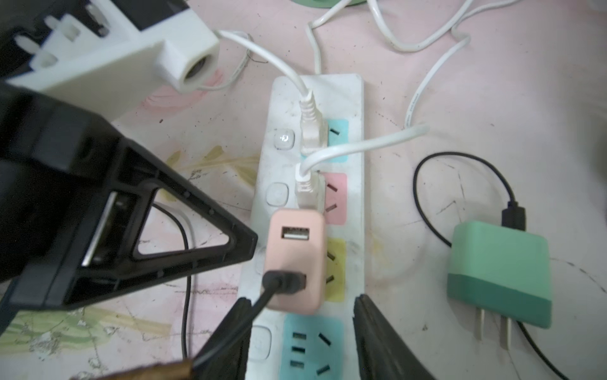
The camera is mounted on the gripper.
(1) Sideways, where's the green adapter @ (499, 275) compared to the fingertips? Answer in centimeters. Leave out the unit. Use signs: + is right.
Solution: 11.0
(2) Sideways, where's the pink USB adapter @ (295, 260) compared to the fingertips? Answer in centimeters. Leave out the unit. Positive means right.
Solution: -0.3
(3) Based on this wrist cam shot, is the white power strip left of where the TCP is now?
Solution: no
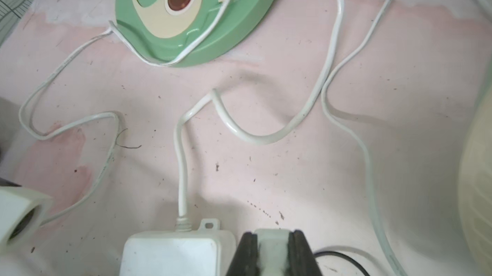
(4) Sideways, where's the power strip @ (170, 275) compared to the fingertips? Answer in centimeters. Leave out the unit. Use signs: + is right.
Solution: -6.6
